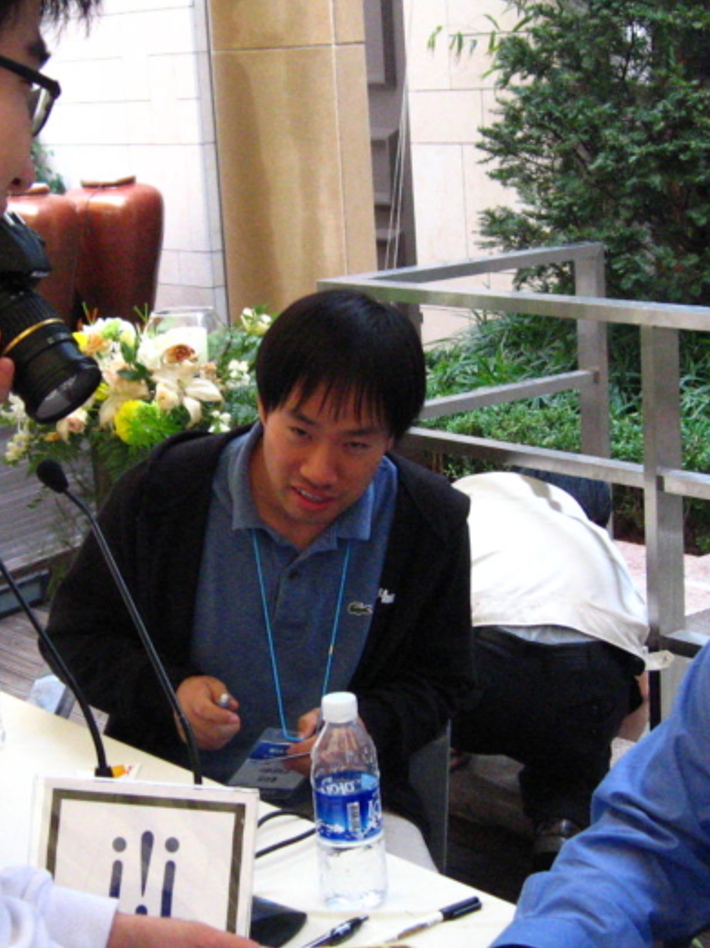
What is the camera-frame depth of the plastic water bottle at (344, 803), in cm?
166.2
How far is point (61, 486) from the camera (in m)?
1.680
